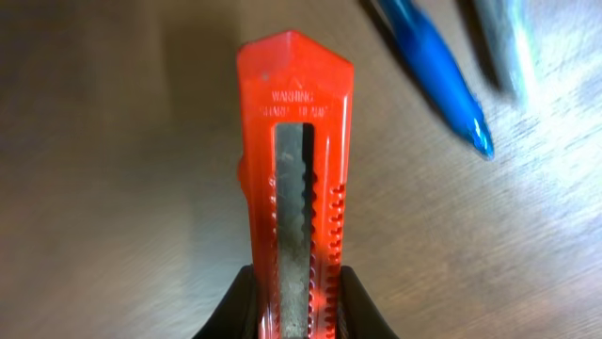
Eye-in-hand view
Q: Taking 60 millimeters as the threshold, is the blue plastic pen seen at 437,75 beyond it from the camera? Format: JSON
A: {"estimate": true}
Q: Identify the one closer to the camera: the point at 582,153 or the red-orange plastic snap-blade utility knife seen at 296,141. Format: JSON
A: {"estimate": "red-orange plastic snap-blade utility knife seen at 296,141"}
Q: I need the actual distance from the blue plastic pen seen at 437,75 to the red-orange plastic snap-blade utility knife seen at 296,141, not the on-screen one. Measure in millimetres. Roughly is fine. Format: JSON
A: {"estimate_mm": 62}
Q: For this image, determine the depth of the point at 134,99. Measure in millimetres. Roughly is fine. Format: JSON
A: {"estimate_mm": 119}
